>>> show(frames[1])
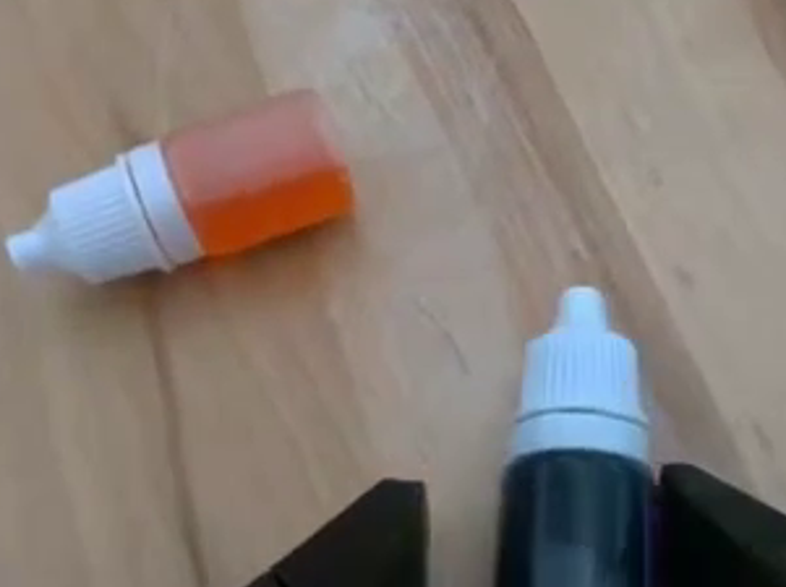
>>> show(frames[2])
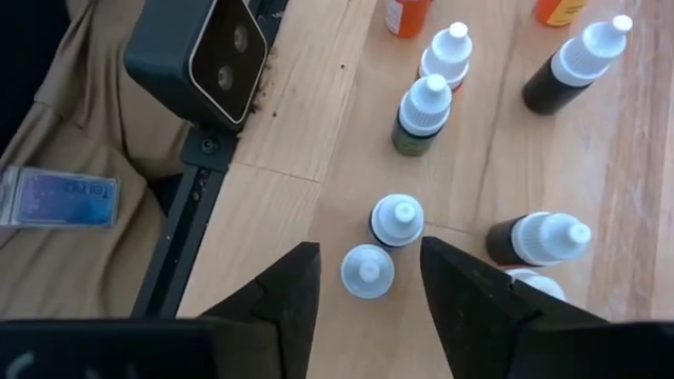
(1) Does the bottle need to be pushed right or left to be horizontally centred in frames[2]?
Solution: left
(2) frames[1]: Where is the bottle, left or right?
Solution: left
